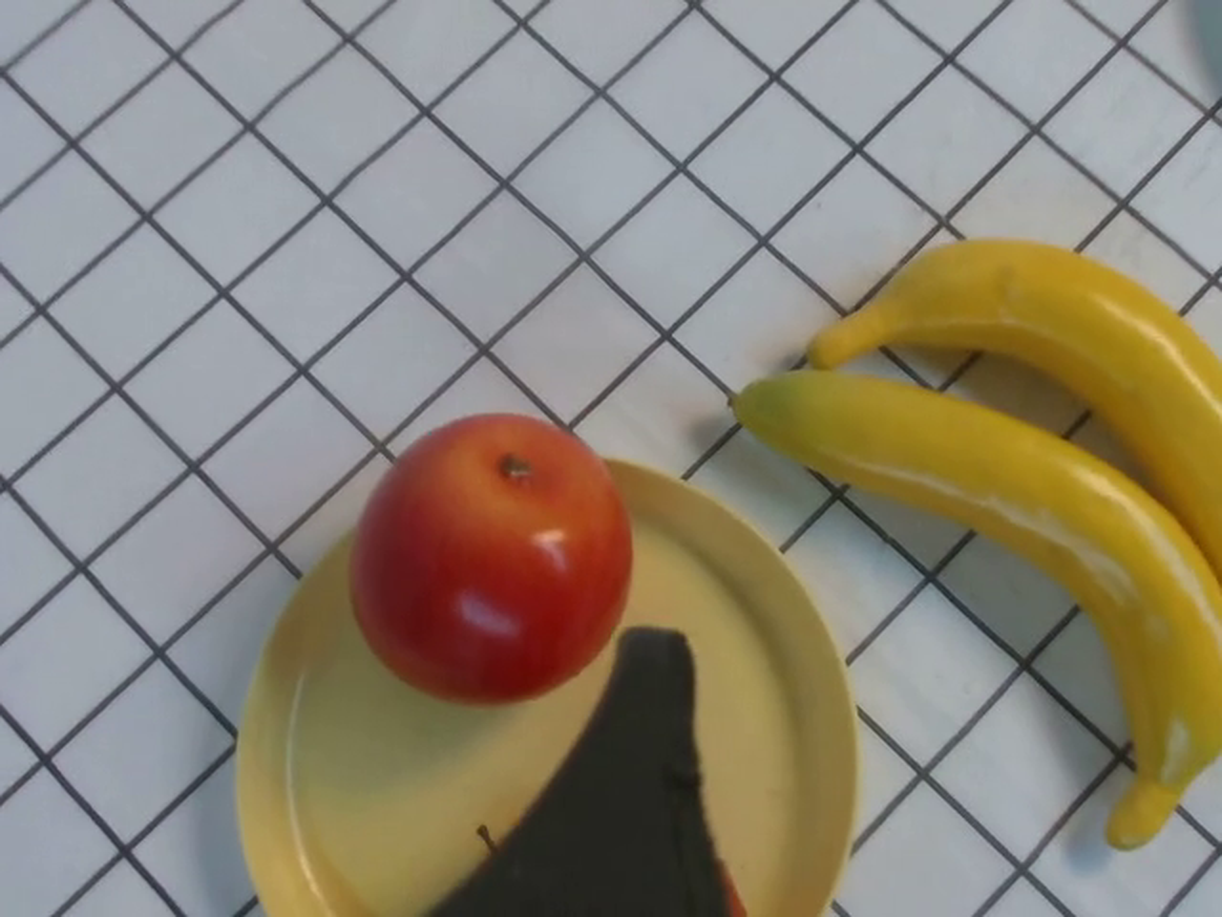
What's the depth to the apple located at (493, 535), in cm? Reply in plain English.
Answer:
Relative to the camera, the apple located at (493, 535) sits at a depth of 29.1 centimetres.
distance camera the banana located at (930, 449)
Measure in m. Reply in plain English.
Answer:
Along the camera's viewing axis, the banana located at (930, 449) is 0.339 metres out.
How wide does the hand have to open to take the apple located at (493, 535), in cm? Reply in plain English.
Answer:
The apple located at (493, 535) has a width of 7.4 centimetres.
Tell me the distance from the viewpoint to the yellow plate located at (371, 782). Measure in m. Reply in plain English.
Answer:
The yellow plate located at (371, 782) lies at roughly 0.357 metres from the camera.
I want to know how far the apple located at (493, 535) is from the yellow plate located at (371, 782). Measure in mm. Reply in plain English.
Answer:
A string stretched from the apple located at (493, 535) to the yellow plate located at (371, 782) would measure 112 millimetres.
